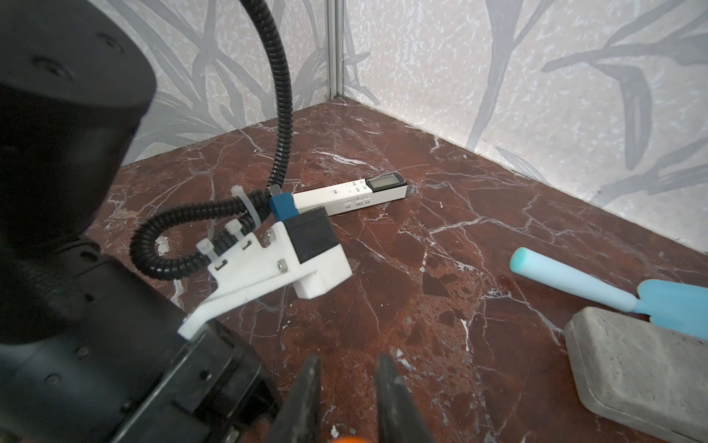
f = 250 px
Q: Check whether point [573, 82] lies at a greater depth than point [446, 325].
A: yes
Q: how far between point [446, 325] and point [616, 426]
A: approximately 123mm
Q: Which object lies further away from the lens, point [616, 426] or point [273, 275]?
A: point [616, 426]
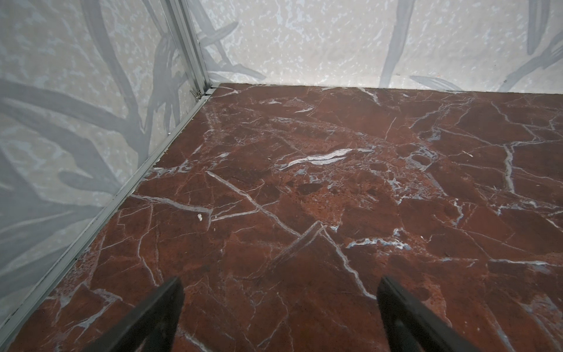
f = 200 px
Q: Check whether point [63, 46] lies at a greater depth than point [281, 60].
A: no
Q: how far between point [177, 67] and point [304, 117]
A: approximately 283mm
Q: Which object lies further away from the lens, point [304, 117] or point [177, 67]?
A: point [177, 67]
